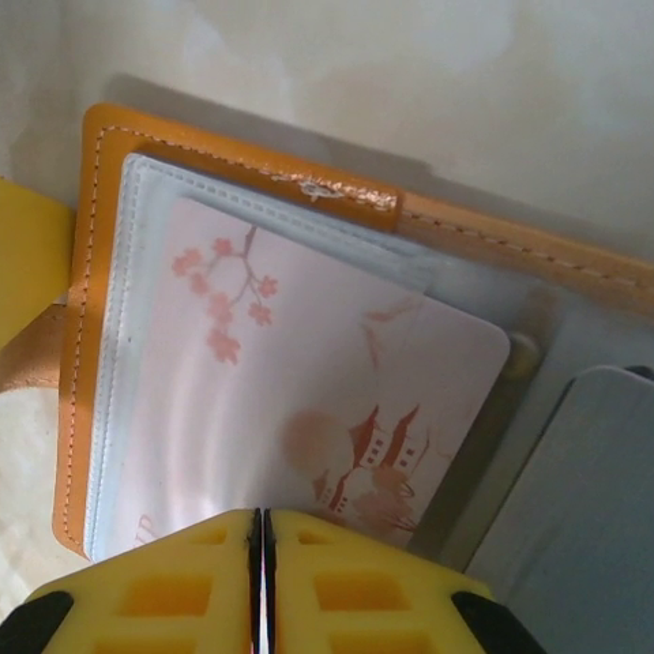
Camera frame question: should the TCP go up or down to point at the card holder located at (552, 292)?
up
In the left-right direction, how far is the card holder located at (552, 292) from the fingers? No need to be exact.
4cm right
